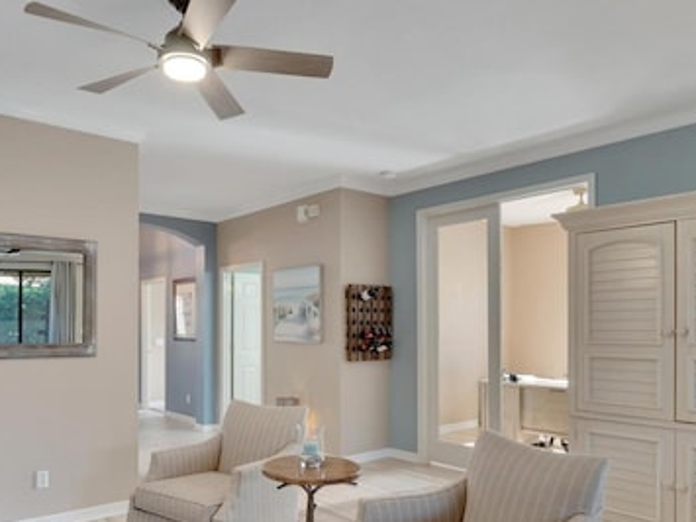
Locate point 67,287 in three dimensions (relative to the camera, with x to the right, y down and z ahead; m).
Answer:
(-1.80, 0.17, 3.59)

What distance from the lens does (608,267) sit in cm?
373

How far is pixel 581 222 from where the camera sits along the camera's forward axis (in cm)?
384

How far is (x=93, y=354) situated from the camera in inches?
144

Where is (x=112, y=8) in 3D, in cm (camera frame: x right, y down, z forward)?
(-100, -106, 251)

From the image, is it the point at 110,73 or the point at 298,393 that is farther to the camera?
the point at 298,393

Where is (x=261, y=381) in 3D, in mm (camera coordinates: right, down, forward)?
(-948, 1319, 6202)

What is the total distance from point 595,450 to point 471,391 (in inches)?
74.7

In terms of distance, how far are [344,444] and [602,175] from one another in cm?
304

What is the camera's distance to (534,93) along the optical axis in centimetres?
368

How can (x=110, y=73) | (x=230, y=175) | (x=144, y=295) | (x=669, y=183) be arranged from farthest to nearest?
(x=144, y=295)
(x=230, y=175)
(x=669, y=183)
(x=110, y=73)

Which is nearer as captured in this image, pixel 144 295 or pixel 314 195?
pixel 314 195

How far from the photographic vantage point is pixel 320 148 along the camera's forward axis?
4.64m

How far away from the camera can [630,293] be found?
142 inches

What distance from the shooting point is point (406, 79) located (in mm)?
3401

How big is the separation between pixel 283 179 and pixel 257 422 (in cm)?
285

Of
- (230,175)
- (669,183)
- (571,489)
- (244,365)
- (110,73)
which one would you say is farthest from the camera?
(244,365)

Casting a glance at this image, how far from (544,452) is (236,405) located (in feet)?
6.30

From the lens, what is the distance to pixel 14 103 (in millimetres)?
3433

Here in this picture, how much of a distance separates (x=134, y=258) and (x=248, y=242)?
8.83 ft

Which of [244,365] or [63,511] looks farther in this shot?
[244,365]

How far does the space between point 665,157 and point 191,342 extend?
209 inches

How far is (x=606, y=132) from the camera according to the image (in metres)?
4.35
